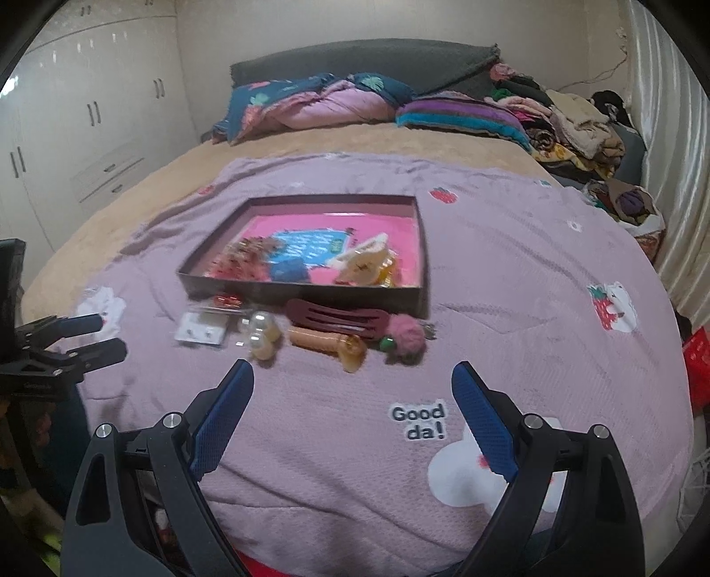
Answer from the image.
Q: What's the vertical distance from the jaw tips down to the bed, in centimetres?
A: 10.0 cm.
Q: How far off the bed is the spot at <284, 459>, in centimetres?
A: 0.0 cm.
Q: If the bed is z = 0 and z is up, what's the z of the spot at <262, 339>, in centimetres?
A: 2.1 cm.
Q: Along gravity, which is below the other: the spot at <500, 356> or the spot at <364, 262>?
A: The spot at <500, 356>.
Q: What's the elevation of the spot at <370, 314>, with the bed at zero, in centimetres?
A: 1.5 cm.
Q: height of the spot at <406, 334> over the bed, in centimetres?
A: 2.5 cm.
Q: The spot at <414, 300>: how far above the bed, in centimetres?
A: 1.6 cm.
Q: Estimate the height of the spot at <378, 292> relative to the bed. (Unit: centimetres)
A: 2.8 cm.
